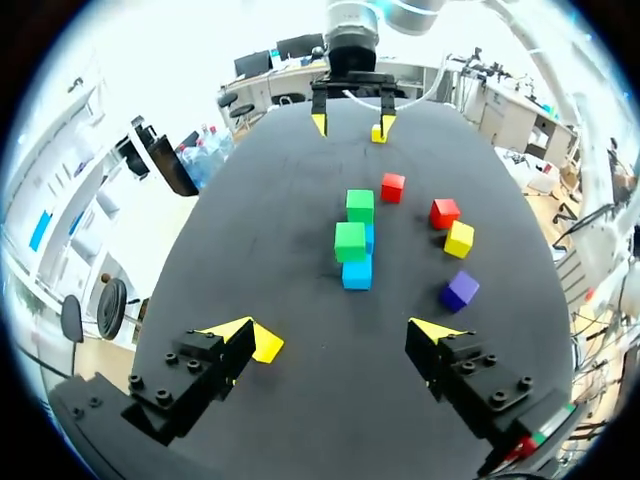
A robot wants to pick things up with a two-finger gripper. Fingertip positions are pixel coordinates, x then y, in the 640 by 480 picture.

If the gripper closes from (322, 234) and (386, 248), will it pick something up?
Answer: Yes

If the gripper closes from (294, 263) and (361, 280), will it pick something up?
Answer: No

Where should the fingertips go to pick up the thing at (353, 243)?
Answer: [[327, 258], [381, 259]]

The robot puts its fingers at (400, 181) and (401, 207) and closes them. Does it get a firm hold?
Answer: Yes

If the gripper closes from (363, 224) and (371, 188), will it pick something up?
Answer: No

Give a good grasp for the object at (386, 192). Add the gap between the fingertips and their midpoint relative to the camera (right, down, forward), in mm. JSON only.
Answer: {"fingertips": [[376, 188], [408, 195]], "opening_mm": 52, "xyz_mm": [96, -80, 306]}

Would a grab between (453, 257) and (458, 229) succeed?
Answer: Yes

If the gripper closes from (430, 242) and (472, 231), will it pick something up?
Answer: Yes

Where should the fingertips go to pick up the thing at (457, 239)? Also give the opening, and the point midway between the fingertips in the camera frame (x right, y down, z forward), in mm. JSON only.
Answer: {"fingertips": [[438, 236], [473, 250]], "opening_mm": 53, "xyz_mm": [166, -2, 240]}

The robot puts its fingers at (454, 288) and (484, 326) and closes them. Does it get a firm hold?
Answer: No

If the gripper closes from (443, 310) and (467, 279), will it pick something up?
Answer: Yes

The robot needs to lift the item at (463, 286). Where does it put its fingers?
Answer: [[441, 282], [470, 305]]

